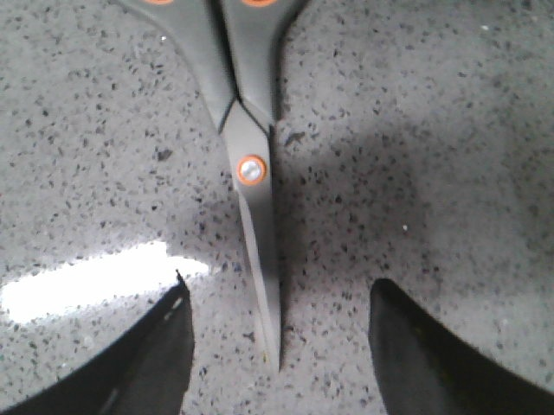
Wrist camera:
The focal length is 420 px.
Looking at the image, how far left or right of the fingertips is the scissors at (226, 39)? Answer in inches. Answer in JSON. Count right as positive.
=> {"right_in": -0.7}
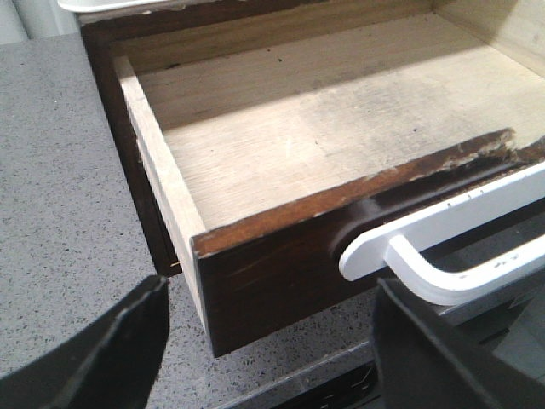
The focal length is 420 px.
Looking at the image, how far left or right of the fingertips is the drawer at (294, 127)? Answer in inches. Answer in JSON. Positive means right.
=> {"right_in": 0.7}
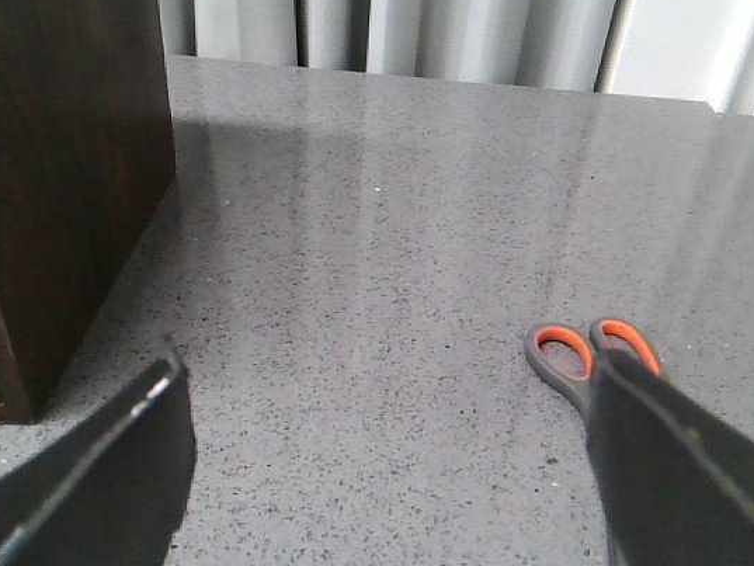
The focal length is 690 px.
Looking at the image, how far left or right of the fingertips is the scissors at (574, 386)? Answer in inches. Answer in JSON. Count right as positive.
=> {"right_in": 4.0}
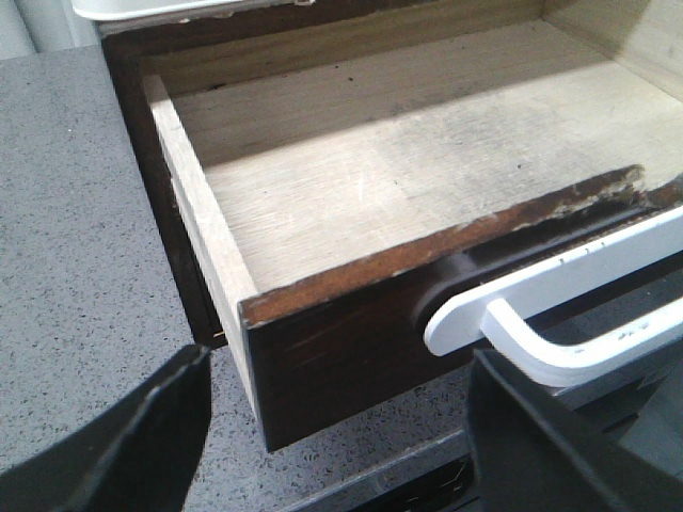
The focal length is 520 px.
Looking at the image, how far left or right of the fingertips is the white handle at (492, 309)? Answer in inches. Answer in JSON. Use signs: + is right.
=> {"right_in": 1.9}
